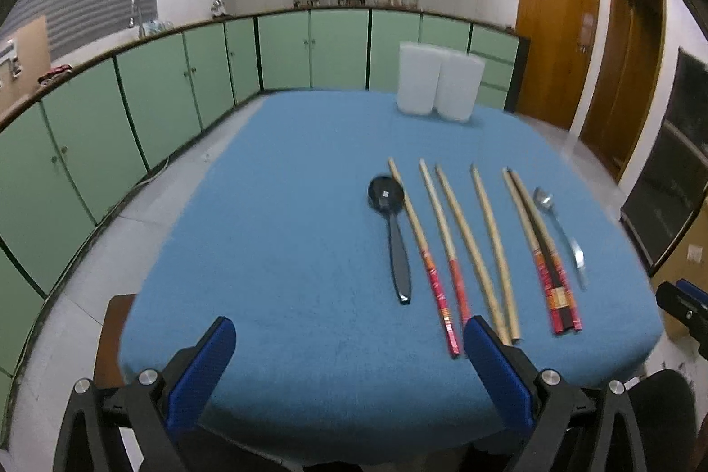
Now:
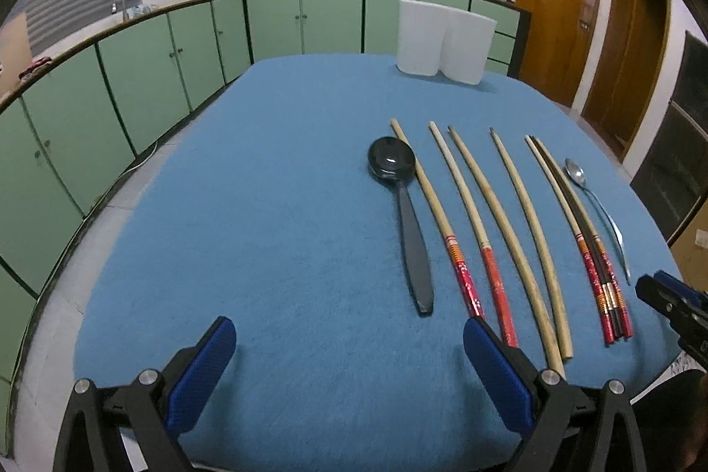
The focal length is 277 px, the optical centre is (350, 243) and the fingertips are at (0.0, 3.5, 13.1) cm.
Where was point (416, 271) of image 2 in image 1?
[399, 275]
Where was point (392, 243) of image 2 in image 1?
[382, 257]
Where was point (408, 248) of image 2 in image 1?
[395, 260]
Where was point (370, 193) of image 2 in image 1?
[367, 219]
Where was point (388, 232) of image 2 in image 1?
[380, 249]
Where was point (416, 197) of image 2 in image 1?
[402, 222]
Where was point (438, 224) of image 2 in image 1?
[418, 242]
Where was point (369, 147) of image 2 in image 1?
[369, 183]
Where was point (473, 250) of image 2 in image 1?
[443, 260]
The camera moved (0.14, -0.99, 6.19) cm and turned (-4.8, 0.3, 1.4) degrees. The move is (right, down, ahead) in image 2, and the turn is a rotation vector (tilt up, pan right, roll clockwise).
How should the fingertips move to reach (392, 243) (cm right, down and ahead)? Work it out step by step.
In image 1: (382, 257)
Lens distortion: too large to triangulate
Depth by eye ≈ 15.3 cm
Right of the camera = (x − centre x) × depth ÷ focal length = (392 − 350) × 15.3 ÷ 277 = 2.3 cm
Down from the camera = (y − centre y) × depth ÷ focal length = (243 − 243) × 15.3 ÷ 277 = 0.0 cm
Offset = (right, down, depth) − fingertips = (2.3, 0.0, 15.3) − (0.0, 3.5, 13.1) = (2.3, -3.5, 2.2) cm
Between the fingers? no
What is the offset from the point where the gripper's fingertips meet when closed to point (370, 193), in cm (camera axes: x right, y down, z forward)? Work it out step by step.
In image 1: (367, 219)
Lens distortion: small
Corrected for the turn = (367, 219) rotated by (4.8, -0.3, -1.4) degrees = (365, 195)
Parallax in x = 365 − 370 = -5 px, too small to triangulate
Depth by eye ≈ 17.8 cm
Right of the camera = (x − centre x) × depth ÷ focal length = (370 − 350) × 17.8 ÷ 277 = 1.3 cm
Down from the camera = (y − centre y) × depth ÷ focal length = (193 − 243) × 17.8 ÷ 277 = -3.2 cm
Offset = (right, down, depth) − fingertips = (1.3, -3.2, 17.8) − (0.0, 3.5, 13.1) = (1.3, -6.7, 4.7) cm
Between the fingers? no
